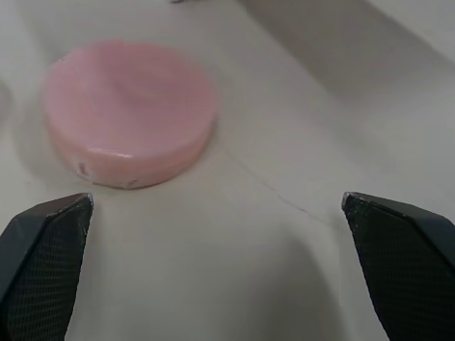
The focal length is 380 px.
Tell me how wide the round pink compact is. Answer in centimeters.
Approx. 5.3 cm

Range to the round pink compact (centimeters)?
Approx. 11.9 cm

